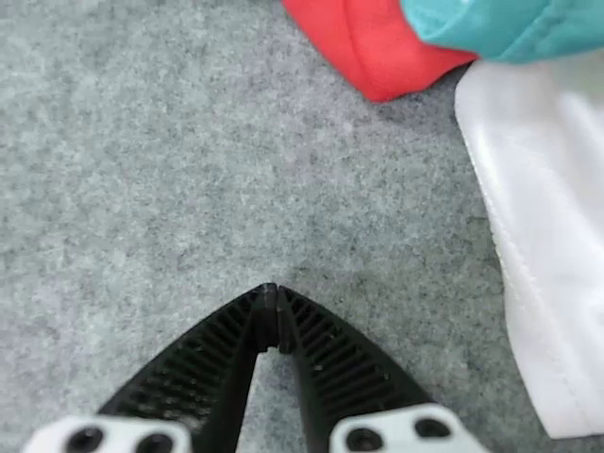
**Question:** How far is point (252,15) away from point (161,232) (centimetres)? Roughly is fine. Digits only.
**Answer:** 9

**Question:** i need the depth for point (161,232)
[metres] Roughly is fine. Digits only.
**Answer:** 0.16

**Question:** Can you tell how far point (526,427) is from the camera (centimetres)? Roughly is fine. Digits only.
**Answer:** 14

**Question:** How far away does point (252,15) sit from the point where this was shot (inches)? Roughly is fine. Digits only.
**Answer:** 6

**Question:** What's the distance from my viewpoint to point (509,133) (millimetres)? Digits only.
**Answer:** 137

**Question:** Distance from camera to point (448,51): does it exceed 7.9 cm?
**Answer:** yes

